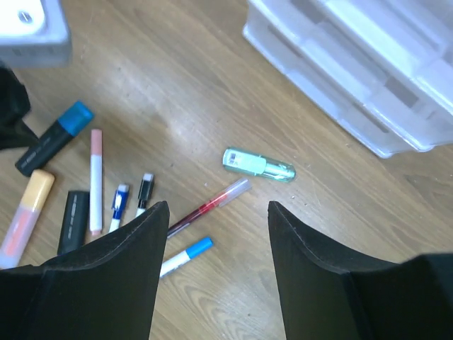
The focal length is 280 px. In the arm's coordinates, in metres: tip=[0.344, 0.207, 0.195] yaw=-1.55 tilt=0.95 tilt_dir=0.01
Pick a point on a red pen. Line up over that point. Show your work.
Red pen: at (209, 207)
Where the gripper would land: (221, 200)
Gap right in the picture: about -0.014 m
Gap up in the picture: about -0.007 m
Picture right, in the arm's axes = (cos(yaw), sin(yaw)) = (cos(-1.55), sin(-1.55)) = (0.021, -1.000)
Picture up, in the arm's axes = (-sin(yaw), cos(yaw)) = (1.000, 0.021)
Move = gap right * picture right + gap up * picture up = -0.014 * (0.021, -1.000) + (-0.007) * (1.000, 0.021) = (-0.007, 0.014) m
Target = tip + move = (0.344, 0.207) + (-0.007, 0.014) = (0.337, 0.221) m
Distance to move = sqrt((-0.007)^2 + 0.014^2) = 0.016 m
Lined up before the move (within 0.02 m)? 0.016 < 0.02, so yes
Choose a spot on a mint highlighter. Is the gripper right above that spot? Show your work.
Mint highlighter: at (258, 164)
Where the gripper would land: (221, 200)
Gap right in the picture: about 0.043 m
Gap up in the picture: about 0.041 m
Picture right, in the arm's axes = (cos(yaw), sin(yaw)) = (cos(-1.55), sin(-1.55)) = (0.021, -1.000)
Picture up, in the arm's axes = (-sin(yaw), cos(yaw)) = (1.000, 0.021)
Move = gap right * picture right + gap up * picture up = 0.043 * (0.021, -1.000) + 0.041 * (1.000, 0.021) = (0.042, -0.042) m
Target = tip + move = (0.344, 0.207) + (0.042, -0.042) = (0.386, 0.165) m
Distance to move = sqrt(0.042^2 + (-0.042)^2) = 0.059 m
Lined up (within 0.02 m)? 0.059 >= 0.02, so no
